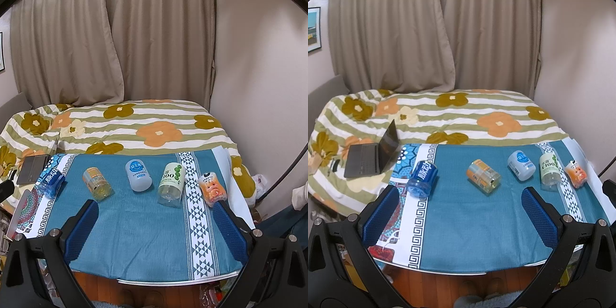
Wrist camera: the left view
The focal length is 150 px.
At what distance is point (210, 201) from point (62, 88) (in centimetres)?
168.8

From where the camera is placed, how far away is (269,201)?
0.641 metres

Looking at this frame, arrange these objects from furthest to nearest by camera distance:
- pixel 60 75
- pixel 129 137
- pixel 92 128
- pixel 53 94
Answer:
1. pixel 53 94
2. pixel 60 75
3. pixel 92 128
4. pixel 129 137

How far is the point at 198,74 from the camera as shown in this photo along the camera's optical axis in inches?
51.45

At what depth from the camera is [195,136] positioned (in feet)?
2.959

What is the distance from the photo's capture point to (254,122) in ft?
2.550

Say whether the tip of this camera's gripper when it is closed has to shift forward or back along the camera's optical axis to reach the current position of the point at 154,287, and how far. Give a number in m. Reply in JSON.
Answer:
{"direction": "forward", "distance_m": 0.082}

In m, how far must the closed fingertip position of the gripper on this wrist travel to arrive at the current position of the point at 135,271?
0.239

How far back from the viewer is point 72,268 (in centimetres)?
22.1

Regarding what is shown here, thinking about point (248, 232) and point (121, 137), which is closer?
point (248, 232)

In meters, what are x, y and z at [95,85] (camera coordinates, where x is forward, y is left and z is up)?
(1.271, 0.587, 0.698)

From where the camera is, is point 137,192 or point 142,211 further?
point 137,192

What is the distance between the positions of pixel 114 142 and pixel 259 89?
99.2 cm

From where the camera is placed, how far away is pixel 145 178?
37.5 centimetres

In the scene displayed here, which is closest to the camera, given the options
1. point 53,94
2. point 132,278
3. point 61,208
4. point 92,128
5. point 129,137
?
point 132,278

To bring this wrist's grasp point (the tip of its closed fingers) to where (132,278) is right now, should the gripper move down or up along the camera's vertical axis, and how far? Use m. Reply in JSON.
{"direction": "down", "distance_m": 0.220}

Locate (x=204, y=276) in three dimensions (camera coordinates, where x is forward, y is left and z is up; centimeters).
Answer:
(21.9, -11.0, -26.4)

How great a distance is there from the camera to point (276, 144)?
0.598 m

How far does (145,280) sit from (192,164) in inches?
14.90

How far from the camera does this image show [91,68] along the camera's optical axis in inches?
45.16

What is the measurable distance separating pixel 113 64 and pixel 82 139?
71.8 cm

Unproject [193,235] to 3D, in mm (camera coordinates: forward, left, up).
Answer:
(303, -94, -196)

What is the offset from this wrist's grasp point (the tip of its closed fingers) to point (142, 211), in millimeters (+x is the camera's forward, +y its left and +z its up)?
(230, 32, -106)

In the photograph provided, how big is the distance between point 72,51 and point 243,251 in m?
1.668

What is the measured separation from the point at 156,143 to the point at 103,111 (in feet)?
2.039

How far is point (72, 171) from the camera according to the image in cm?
45.7

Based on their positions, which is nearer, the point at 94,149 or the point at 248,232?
the point at 248,232
